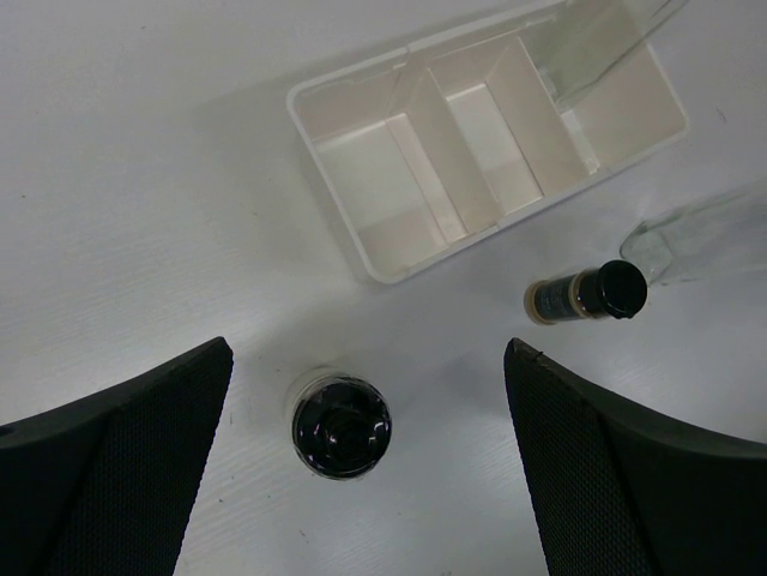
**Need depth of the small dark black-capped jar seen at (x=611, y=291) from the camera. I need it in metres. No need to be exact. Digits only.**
0.32

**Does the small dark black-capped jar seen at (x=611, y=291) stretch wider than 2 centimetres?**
Yes

